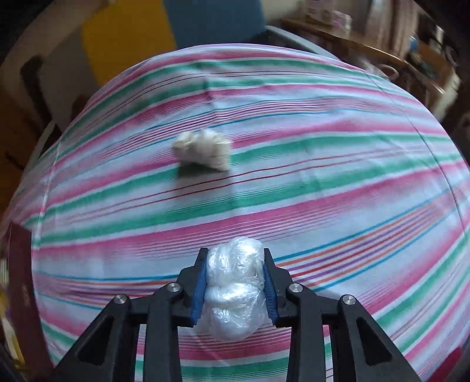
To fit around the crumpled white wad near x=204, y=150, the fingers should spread 3.1 centimetres.
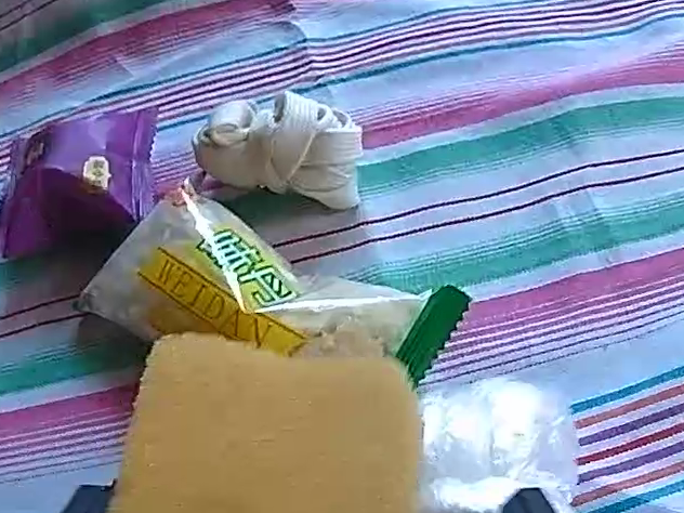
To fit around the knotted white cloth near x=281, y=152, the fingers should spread 3.3 centimetres.
